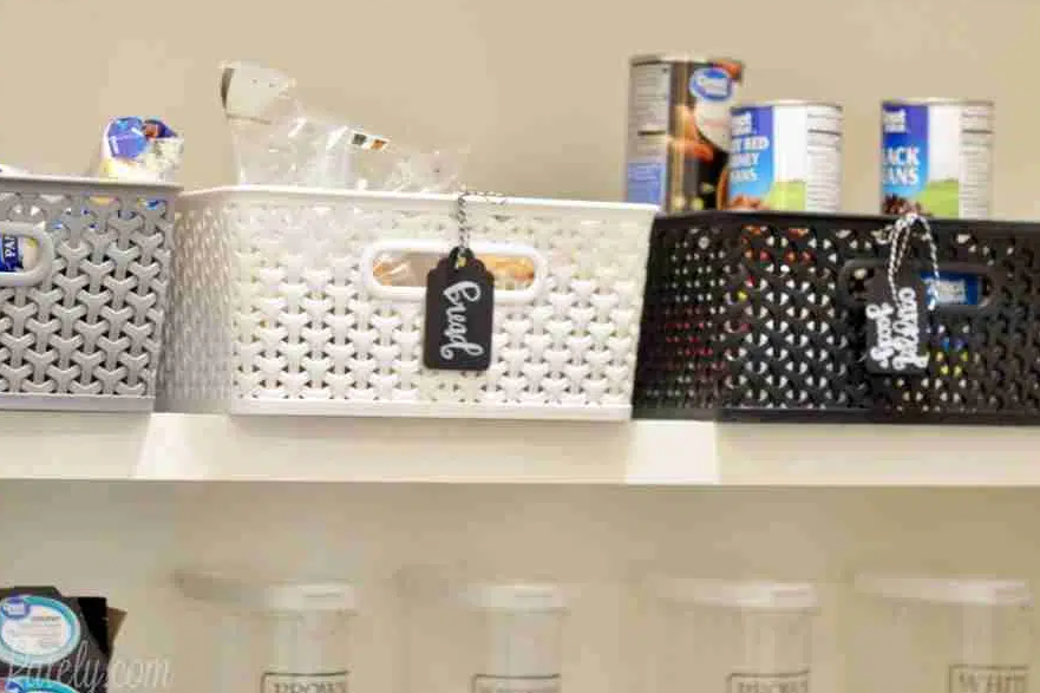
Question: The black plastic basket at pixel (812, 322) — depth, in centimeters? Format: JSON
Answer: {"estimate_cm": 195.5}

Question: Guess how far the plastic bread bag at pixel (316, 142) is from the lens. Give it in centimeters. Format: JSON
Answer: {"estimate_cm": 191.5}

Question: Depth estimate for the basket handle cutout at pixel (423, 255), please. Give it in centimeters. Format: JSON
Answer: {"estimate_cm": 187.6}

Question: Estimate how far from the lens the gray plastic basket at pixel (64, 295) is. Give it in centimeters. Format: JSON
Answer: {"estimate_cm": 180.6}

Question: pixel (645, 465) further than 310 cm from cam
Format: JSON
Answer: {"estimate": false}

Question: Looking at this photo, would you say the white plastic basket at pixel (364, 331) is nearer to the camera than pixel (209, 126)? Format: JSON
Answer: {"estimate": true}

